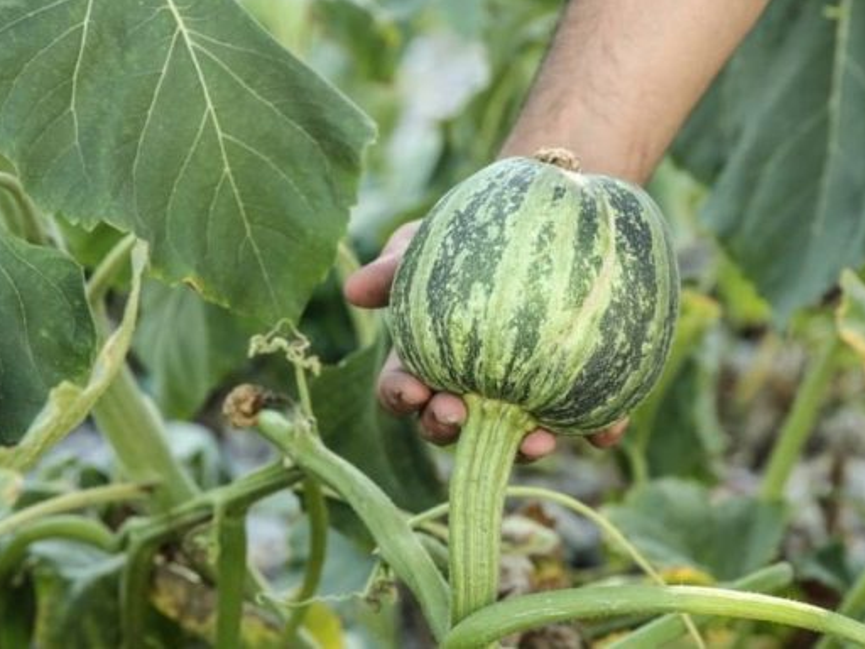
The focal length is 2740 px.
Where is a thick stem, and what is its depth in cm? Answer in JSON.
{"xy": [482, 499], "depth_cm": 143.3}
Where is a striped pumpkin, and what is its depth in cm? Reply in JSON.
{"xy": [539, 294], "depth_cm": 146.4}
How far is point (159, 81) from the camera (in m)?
1.631
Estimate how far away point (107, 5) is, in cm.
162.8
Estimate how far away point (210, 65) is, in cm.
164.2
